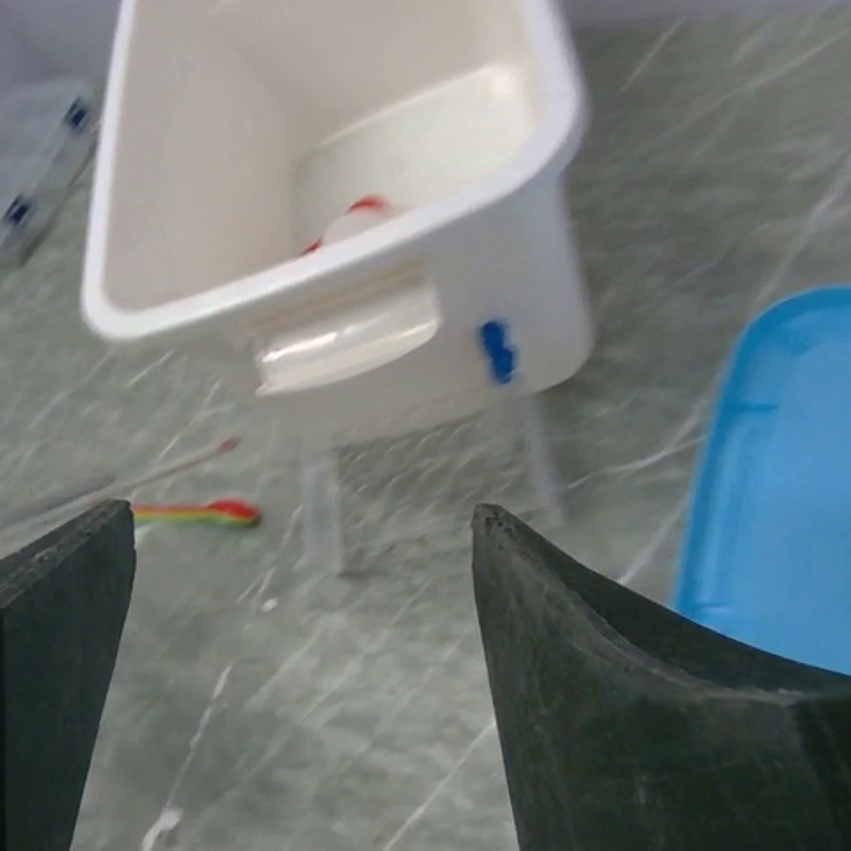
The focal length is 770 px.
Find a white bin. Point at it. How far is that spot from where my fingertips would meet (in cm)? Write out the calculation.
Where the fingertips would meet: pixel (299, 518), depth ≈ 14.9 cm
White bin: pixel (296, 105), depth ≈ 59.1 cm
Ahead = object depth - fingertip depth = 59.1 - 14.9 = 44.2 cm
Right of the fingertips ≈ -1.9 cm
Down from the fingertips ≈ -26.2 cm
Distance = √(ahead² + right² + down²) = √(44.2² + (-1.9)² + (-26.2)²) = 51.4 cm
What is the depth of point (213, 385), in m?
0.550
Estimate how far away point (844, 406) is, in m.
0.346
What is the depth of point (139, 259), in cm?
38.5
